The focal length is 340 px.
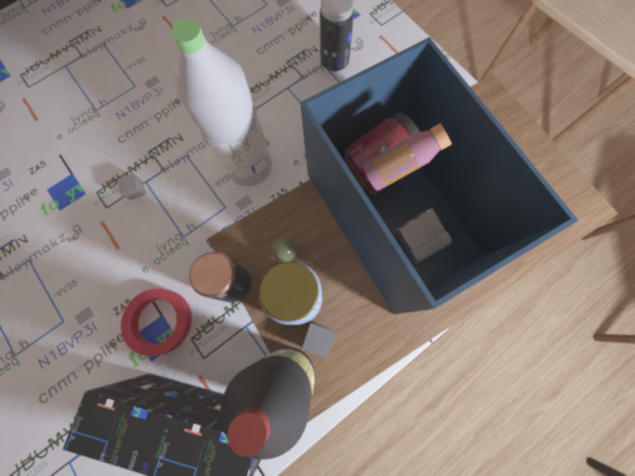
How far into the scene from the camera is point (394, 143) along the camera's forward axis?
486 mm

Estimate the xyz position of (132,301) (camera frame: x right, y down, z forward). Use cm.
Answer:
(-31.1, 10.8, 56.9)

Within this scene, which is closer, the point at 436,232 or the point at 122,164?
the point at 436,232

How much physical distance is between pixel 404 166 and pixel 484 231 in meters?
0.221

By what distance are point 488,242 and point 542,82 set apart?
1369 mm

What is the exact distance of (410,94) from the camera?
55.3cm

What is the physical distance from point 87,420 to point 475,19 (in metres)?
2.001

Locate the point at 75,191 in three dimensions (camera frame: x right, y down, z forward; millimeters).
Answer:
(-463, -89, 648)

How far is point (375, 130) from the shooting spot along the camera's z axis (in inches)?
19.94

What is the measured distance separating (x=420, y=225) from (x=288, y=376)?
13.63 inches

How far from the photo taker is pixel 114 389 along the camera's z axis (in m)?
0.443

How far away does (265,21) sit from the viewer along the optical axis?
2.428 ft

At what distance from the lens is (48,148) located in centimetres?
67.2

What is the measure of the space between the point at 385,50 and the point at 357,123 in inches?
10.89

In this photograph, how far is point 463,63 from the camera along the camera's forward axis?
1533 mm

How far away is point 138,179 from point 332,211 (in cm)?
36.8

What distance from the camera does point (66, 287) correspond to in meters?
0.602

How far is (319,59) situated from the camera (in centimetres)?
71.3

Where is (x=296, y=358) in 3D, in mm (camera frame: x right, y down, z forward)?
(-28, 159, 448)

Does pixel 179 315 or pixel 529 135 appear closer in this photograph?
pixel 179 315

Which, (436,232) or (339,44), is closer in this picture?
(436,232)
